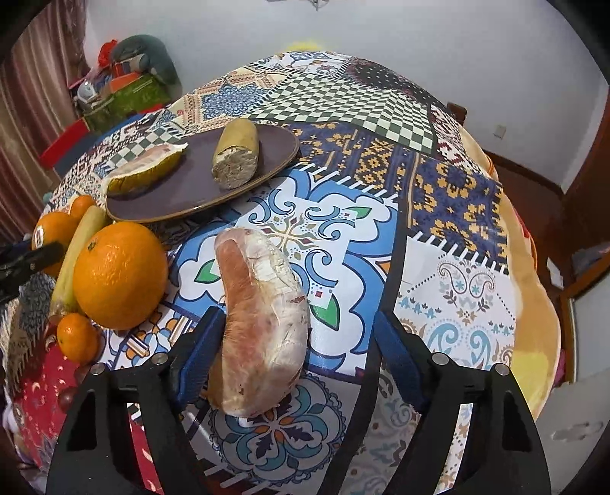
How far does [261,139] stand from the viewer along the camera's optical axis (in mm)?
217

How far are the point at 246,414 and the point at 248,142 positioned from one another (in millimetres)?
177

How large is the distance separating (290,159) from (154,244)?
0.377 feet

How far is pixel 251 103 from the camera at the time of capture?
0.323 metres

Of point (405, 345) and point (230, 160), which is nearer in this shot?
point (405, 345)

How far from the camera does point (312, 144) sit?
222mm

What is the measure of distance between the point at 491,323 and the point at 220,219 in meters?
0.198

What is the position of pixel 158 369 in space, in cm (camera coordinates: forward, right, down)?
(6.2, -4.7, 4.0)

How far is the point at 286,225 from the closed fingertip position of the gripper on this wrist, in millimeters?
57

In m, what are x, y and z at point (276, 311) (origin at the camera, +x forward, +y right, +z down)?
(0.095, -0.009, 0.024)

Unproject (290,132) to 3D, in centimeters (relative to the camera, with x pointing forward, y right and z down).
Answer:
(21.7, -0.8, -12.1)

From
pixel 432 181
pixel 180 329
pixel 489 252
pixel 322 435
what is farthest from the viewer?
pixel 432 181

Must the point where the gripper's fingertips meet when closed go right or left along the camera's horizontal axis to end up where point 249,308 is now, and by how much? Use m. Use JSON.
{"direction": "left", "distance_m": 0.023}

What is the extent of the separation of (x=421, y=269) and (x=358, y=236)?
0.045m

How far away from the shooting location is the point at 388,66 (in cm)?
90.6

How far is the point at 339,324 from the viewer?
4.33 inches

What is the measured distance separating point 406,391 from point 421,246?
0.102m

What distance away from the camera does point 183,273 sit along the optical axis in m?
0.136

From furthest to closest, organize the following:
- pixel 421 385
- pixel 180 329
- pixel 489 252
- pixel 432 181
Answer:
pixel 432 181 → pixel 489 252 → pixel 180 329 → pixel 421 385

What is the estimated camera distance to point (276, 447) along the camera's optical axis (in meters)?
0.076

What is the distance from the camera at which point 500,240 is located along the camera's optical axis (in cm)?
14.5

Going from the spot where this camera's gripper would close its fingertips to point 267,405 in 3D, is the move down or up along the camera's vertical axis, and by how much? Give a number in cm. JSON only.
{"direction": "down", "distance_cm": 2.7}

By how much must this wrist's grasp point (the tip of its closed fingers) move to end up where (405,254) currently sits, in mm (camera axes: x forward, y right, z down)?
(7, 66, -35)

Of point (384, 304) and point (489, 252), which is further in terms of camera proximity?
point (489, 252)

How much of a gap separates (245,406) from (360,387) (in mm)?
51

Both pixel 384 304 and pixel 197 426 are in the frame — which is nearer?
pixel 197 426

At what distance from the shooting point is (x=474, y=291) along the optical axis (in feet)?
0.408
